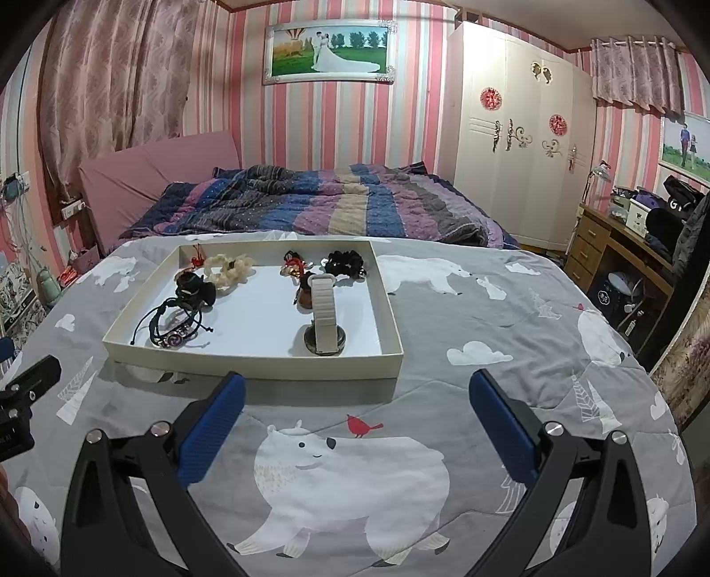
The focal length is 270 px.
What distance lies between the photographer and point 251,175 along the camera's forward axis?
1.761 meters

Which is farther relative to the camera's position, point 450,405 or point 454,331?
point 454,331

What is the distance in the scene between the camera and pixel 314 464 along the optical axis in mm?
176

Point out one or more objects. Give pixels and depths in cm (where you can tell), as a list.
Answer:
- wooden desk (621, 248)
- grey bedspread (488, 320): 32.9 cm
- white-strap watch (323, 318): 25.4 cm
- cream scrunchie (228, 268): 37.8 cm
- white wardrobe (510, 132): 185.7 cm
- black scrunchie (344, 262): 41.9 cm

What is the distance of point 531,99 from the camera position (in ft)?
5.371

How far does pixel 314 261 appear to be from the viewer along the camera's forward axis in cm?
42.4

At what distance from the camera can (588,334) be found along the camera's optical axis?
302 millimetres

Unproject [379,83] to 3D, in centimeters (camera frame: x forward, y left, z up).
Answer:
(218.6, -24.5, 212.6)

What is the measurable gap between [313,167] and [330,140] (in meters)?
0.356

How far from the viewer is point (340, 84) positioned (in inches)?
87.03

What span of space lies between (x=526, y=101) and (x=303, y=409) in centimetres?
282.8

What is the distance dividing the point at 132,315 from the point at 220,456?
0.229 m

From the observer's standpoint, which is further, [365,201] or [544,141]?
[544,141]

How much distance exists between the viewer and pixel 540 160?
6.395ft

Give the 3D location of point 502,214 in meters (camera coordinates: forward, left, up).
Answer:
(2.292, -1.413, 0.749)

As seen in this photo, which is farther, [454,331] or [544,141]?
[544,141]

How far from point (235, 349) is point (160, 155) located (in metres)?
2.058

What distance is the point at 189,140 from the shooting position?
1774 mm
